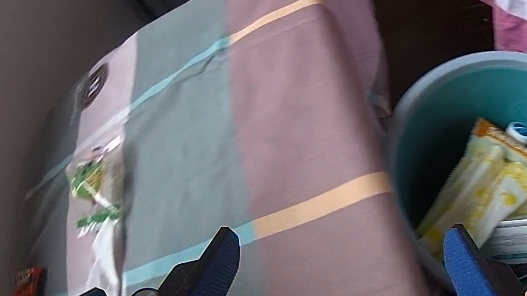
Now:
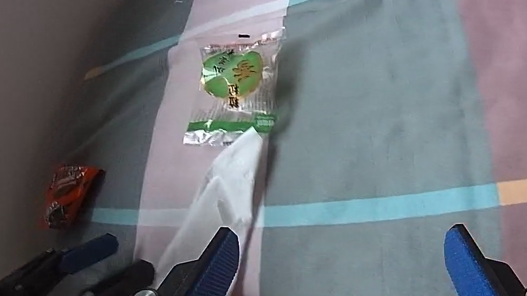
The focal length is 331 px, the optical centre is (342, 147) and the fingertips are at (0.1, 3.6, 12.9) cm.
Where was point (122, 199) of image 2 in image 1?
[58, 286]
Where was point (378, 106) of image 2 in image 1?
[176, 181]
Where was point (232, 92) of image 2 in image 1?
[92, 194]
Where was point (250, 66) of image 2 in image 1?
[100, 173]
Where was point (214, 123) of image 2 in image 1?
[92, 217]
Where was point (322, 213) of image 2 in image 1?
[152, 269]
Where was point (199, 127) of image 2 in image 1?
[84, 222]
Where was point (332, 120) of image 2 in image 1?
[152, 199]
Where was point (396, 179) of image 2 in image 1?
[187, 235]
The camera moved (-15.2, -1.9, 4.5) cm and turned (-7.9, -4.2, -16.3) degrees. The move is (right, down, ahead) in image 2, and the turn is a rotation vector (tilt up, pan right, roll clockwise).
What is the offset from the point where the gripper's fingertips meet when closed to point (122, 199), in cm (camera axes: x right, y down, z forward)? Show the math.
Same point in image 1: (58, 286)
Lens distortion: too large to triangulate
Estimated depth ≈ 26.5 cm
Right of the camera ≈ -21.2 cm
Down from the camera ≈ 5.1 cm
Offset = (right, down, depth) − fingertips = (-21.2, 5.1, 26.5) − (0.1, 3.6, 12.9) = (-21.3, 1.5, 13.6) cm
Between the fingers? no
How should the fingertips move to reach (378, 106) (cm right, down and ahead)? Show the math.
Same point in image 1: (176, 181)
Lens distortion: too large to triangulate
Estimated depth ≈ 23.2 cm
Right of the camera = (x − centre x) × depth / focal length = (378 − 342) × 23.2 / 331 = 2.5 cm
Down from the camera = (y − centre y) × depth / focal length = (106 − 147) × 23.2 / 331 = -2.9 cm
Offset = (right, down, depth) − fingertips = (2.5, -2.9, 23.2) − (0.1, 3.6, 12.9) = (2.4, -6.5, 10.3) cm
Between the fingers? no
